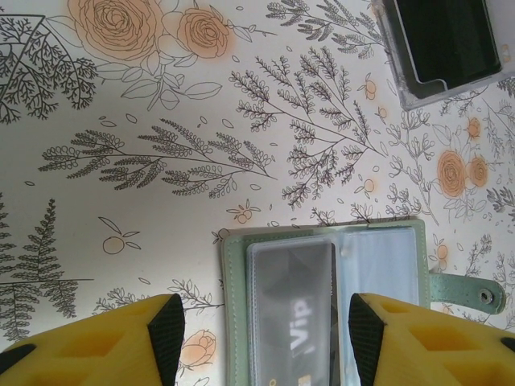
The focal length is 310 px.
If the card holder located at (377, 266) were knocked straight sideways toward the closer of the photo's left and right edges, which edge would it head for, left or right?
Right.
Compared with the left side of the image, does the right side show less or more of the card holder located at (377, 266)?
More.
